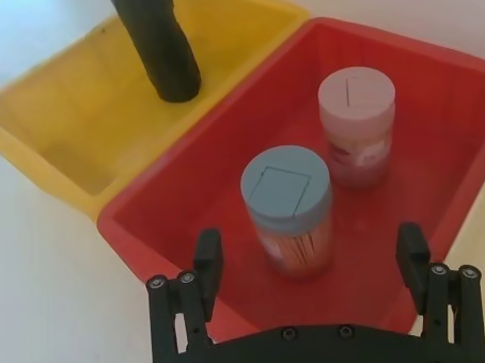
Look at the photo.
**Question:** What does the pink-lidded jar at pixel (x=357, y=97) measure across?
**Answer:** It measures about 4.3 centimetres.

**Question:** What's the span of the pink-lidded jar at pixel (x=357, y=97) along its longest direction?
**Answer:** It's 8.7 centimetres long.

**Question:** Tell me the distance from the viewpoint to the pink-lidded jar at pixel (x=357, y=97).
**Answer:** About 27.1 centimetres from the camera.

